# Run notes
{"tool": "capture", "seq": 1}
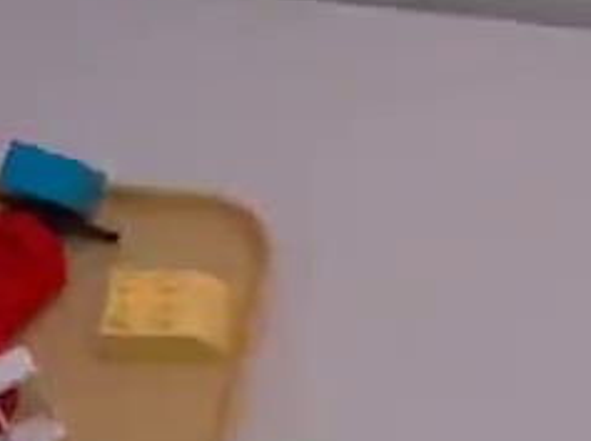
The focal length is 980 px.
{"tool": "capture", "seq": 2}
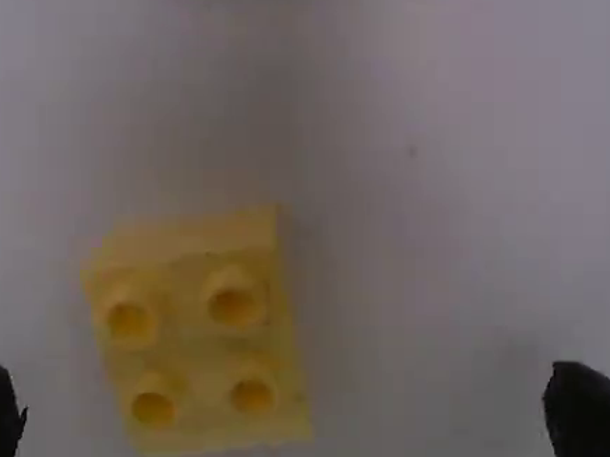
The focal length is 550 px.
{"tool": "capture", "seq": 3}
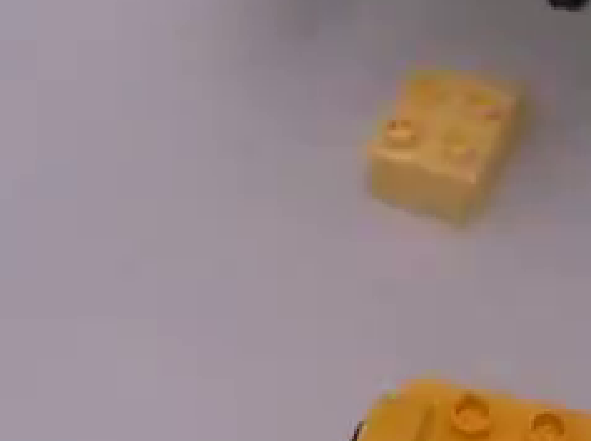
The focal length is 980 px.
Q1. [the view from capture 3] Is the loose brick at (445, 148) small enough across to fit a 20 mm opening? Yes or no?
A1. no

